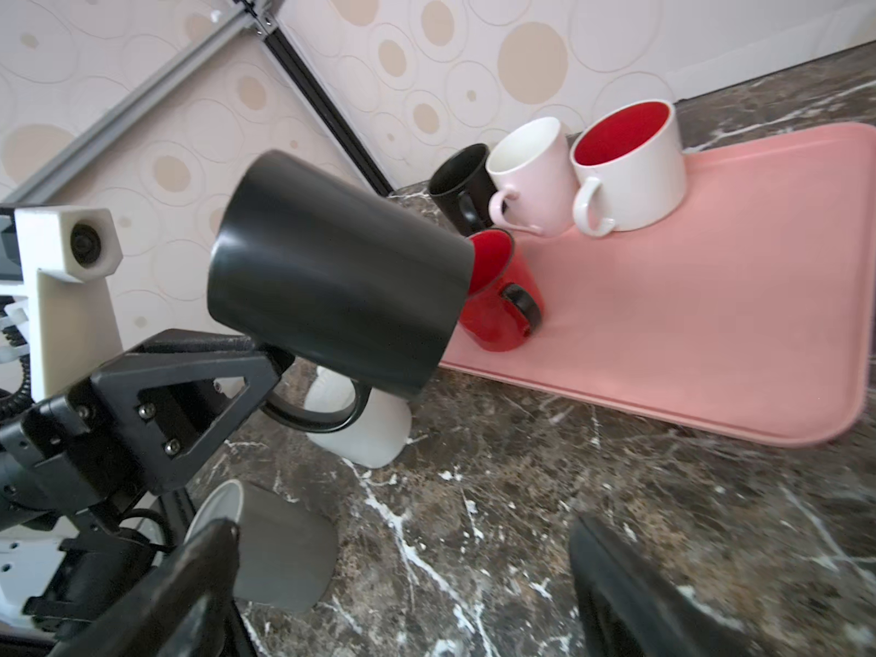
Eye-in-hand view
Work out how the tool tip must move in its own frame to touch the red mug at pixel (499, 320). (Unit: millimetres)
right: 88 / down: 60 / forward: 245
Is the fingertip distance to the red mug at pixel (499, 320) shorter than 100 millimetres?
No
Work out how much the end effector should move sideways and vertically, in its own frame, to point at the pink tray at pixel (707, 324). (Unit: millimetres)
right: 226 / down: 33
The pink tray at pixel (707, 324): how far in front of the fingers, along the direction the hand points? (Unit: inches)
7.3
